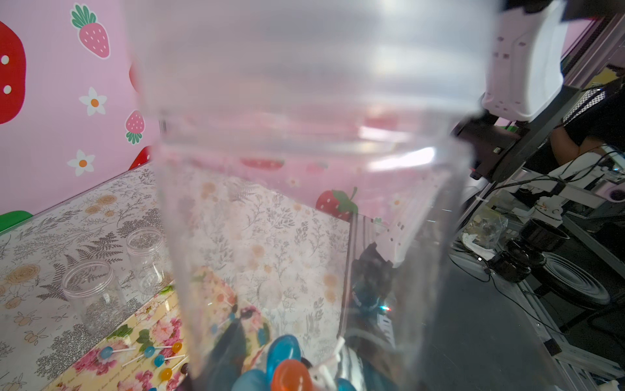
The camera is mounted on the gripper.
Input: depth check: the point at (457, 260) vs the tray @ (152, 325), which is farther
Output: The point at (457, 260) is further.
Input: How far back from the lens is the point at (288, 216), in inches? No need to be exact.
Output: Approximately 22 in.
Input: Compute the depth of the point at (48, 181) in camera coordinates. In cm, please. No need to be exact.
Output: 49 cm or so.
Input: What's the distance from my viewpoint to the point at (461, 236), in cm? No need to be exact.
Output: 77 cm or so.
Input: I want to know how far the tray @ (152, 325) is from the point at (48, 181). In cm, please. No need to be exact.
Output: I'd say 42 cm.
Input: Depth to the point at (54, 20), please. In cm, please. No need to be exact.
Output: Its depth is about 44 cm.
